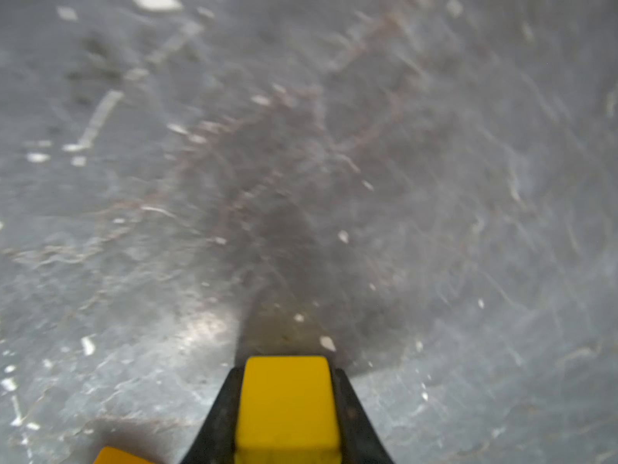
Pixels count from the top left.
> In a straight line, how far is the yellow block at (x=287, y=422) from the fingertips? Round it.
Around 2 centimeters
